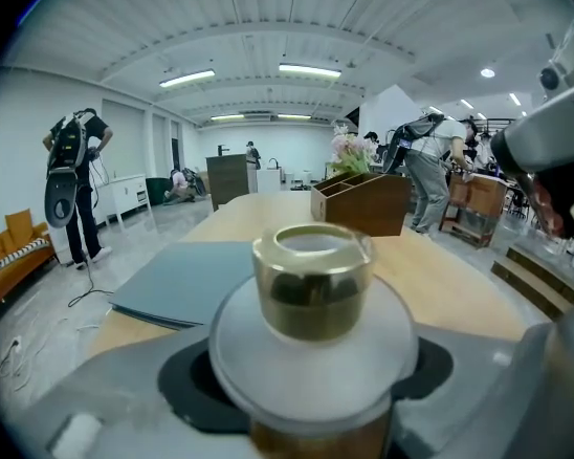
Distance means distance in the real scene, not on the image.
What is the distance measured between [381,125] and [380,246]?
14.116 ft

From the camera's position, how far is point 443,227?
1.485 m

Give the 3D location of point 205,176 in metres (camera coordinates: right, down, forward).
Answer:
(-2.297, -1.489, 4.200)

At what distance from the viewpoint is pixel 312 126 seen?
195.89 inches

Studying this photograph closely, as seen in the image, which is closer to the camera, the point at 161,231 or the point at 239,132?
the point at 161,231

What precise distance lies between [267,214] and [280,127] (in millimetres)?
5713

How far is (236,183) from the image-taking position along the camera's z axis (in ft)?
5.625

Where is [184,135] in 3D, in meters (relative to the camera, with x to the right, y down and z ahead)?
(-3.482, -3.142, 4.549)

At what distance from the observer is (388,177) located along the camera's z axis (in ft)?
0.726

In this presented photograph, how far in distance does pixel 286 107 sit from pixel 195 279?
5.605 m

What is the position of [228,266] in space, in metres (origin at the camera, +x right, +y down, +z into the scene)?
(-0.064, 0.040, 0.169)

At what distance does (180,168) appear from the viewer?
483.1 centimetres

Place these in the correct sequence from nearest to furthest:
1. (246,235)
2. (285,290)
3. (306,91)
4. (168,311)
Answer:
1. (285,290)
2. (168,311)
3. (246,235)
4. (306,91)

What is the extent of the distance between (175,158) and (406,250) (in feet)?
20.664

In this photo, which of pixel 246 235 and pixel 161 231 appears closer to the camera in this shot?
pixel 246 235

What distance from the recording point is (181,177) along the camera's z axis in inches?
121.04

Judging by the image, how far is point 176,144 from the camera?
4.502 metres

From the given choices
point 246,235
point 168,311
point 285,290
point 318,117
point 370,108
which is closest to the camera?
point 285,290

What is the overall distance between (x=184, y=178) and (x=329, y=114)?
179.98 inches

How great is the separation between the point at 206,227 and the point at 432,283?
429 millimetres

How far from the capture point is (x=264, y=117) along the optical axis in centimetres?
485.7

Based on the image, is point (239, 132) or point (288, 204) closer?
point (288, 204)

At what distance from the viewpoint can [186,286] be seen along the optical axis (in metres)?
0.141
